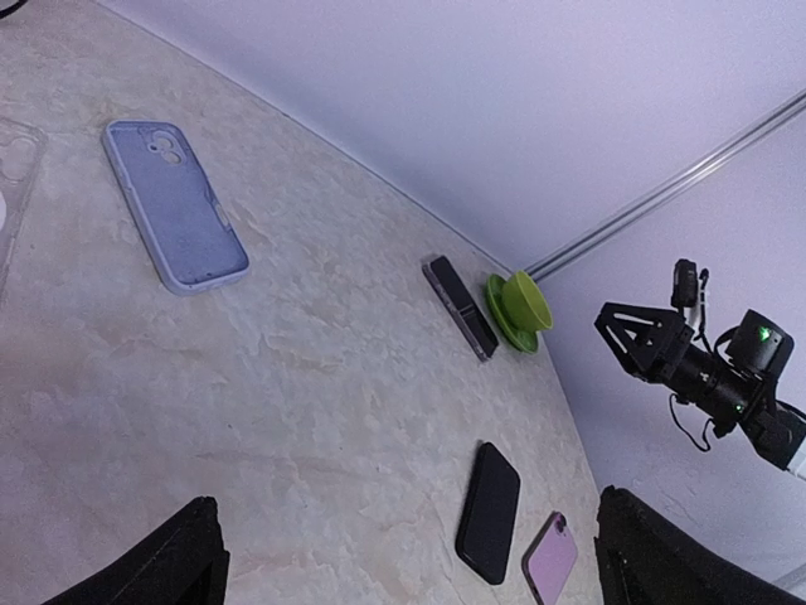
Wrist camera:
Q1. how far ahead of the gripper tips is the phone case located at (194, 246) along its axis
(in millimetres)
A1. 212 mm.

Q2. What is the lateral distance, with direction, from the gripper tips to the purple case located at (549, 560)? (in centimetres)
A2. Right 16.5 cm.

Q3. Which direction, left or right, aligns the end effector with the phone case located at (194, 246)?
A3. Left.

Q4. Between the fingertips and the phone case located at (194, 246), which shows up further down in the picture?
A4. The fingertips.

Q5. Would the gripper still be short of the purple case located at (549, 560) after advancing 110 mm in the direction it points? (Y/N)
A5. Y.

